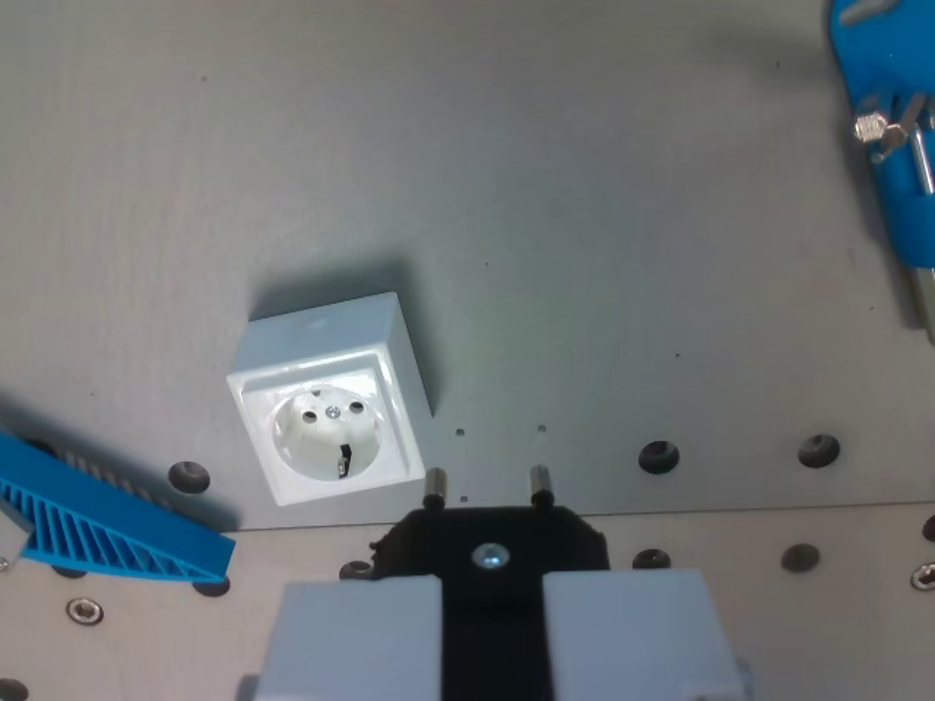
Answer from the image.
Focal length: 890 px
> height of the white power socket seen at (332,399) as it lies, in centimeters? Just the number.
5.1
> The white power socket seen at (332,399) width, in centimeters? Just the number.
7.2
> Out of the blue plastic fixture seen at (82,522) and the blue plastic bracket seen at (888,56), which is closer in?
blue plastic bracket
